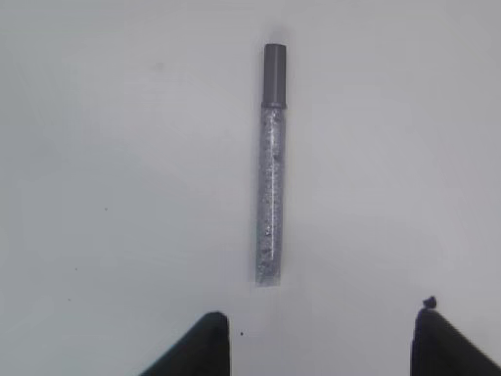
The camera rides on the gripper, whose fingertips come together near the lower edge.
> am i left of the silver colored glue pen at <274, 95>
no
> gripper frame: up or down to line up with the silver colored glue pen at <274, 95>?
up
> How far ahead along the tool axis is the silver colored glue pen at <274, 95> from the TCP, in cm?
16.1
